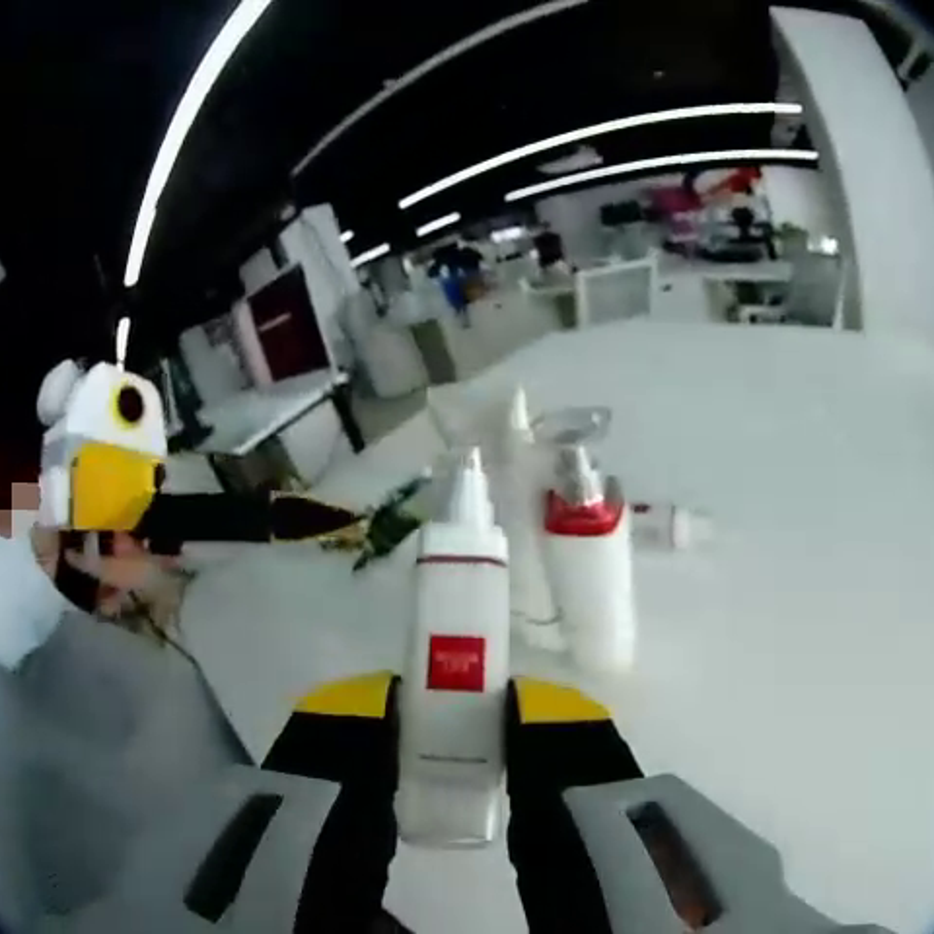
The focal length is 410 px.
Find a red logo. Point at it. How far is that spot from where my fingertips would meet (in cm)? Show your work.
Where the fingertips would meet: pixel (491, 654), depth ≈ 12.8 cm
Red logo: pixel (456, 656), depth ≈ 10.1 cm
Forward = object depth − fingertip depth = 10.1 − 12.8 = -2.7 cm
Right of the fingertips ≈ -1.1 cm
Down from the fingertips ≈ -1.1 cm
Total distance = √(forward² + right² + down²) = √((-2.7)² + (-1.1)² + (-1.1)²) = 3.1 cm
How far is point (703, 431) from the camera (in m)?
0.447
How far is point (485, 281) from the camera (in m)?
2.935
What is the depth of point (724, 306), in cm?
191.3
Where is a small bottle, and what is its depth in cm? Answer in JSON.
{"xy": [452, 715], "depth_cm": 9.2}
